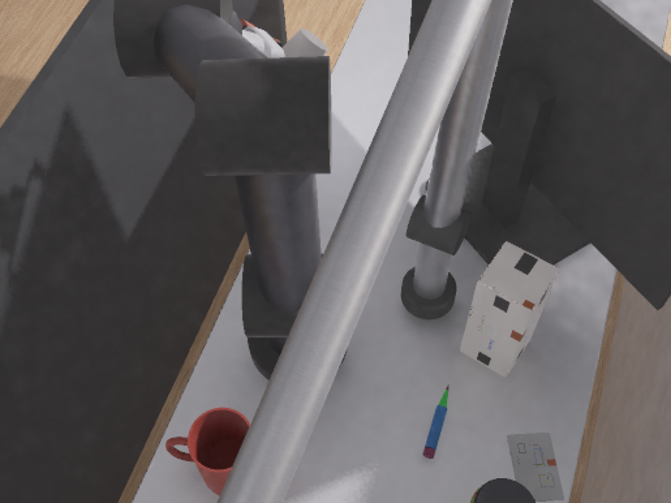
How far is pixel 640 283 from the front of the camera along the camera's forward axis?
1.05 meters

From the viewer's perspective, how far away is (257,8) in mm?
1960

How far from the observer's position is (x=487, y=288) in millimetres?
974

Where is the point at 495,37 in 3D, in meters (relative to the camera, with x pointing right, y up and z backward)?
(0.149, 0.201, -0.787)

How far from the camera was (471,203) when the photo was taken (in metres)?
1.25

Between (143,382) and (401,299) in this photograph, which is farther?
(143,382)

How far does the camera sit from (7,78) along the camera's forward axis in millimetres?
2705

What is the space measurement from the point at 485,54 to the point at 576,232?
19.64 inches

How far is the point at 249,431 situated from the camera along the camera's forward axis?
1.927 feet

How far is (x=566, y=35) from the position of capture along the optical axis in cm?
94.2

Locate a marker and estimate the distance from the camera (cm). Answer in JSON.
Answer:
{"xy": [437, 426], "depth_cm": 106.9}

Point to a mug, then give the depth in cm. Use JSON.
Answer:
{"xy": [213, 445], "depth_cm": 106.3}

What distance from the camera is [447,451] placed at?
1.07 metres

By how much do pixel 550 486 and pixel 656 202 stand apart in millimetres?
368

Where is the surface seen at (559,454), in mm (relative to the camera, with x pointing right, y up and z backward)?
(280, -255, -1064)

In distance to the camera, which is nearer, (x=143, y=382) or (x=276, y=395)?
(x=276, y=395)

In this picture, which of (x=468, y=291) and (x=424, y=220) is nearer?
(x=424, y=220)

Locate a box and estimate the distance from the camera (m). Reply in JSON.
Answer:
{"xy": [507, 308], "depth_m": 0.980}

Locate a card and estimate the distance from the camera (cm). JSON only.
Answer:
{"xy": [536, 465], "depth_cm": 105.5}

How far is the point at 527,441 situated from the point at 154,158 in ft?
3.05

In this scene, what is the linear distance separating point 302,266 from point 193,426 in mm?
247
